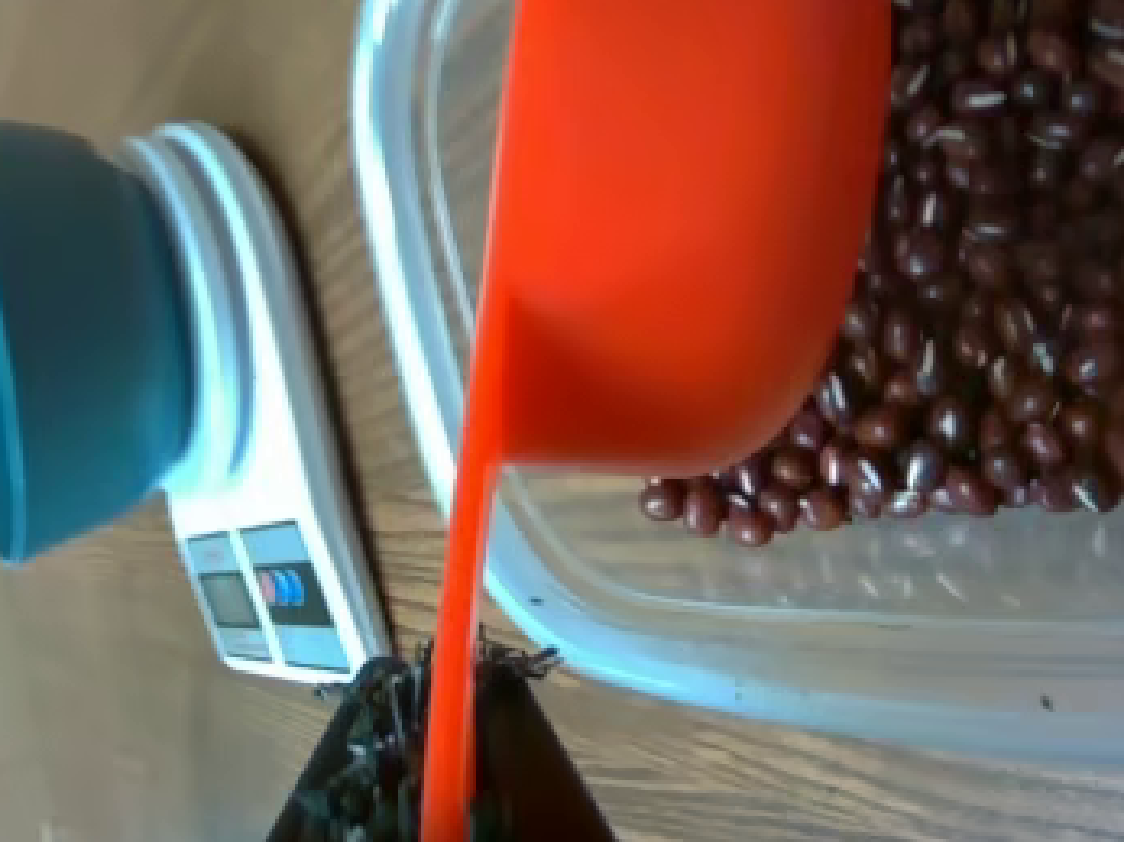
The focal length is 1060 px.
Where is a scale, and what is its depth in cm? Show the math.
Position in the image: (257, 487)
Endpoints: (168, 128), (305, 681)
Apparent size = √((305 - 168)² + (681 - 128)²) = 570 px
True size ≈ 21.1 cm
Depth = focal length · true size / apparent size = 1060 · 21.1 / 570 = 39.2 cm
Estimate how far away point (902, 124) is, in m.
0.144
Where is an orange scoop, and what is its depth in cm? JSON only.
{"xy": [704, 186], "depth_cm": 9.3}
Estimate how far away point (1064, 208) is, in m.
0.128
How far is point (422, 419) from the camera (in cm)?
16.7
